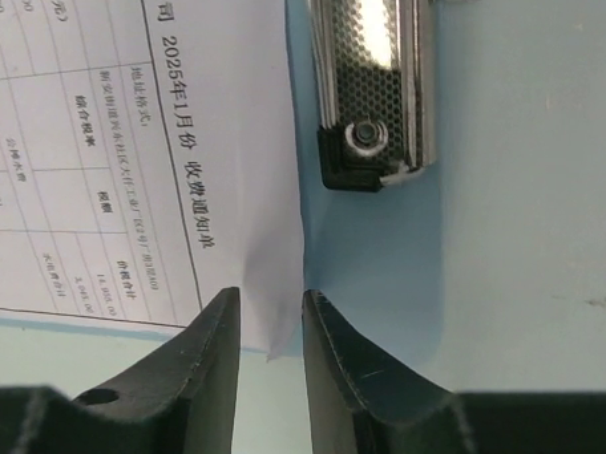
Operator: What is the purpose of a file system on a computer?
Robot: A file system organizes how data is stored, named and retrieved on a storage device.
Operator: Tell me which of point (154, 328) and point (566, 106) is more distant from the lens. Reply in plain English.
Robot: Farther: point (154, 328)
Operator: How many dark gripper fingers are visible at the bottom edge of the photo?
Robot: There are two dark gripper fingers visible at the bottom edge of the photo.
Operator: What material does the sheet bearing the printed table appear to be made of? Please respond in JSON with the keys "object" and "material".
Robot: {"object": "printed sheet", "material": "paper"}
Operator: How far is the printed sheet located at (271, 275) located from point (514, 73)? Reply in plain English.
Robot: Just about 3.6 inches.
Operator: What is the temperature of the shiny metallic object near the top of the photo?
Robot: The temperature of the metallic object cannot be determined from the photo.
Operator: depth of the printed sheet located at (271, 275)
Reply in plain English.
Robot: It's about 6.8 inches away.
